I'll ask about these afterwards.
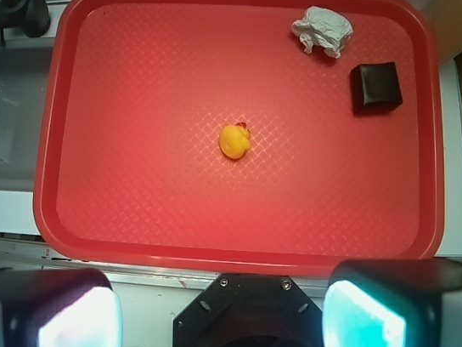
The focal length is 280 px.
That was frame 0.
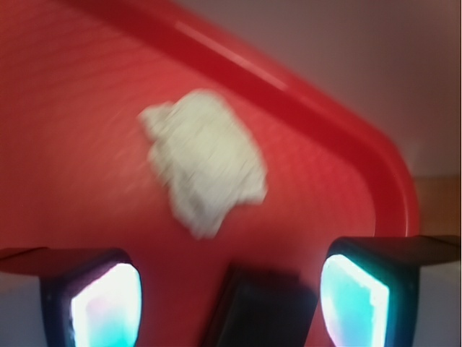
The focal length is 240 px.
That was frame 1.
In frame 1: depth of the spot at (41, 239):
11.2 cm
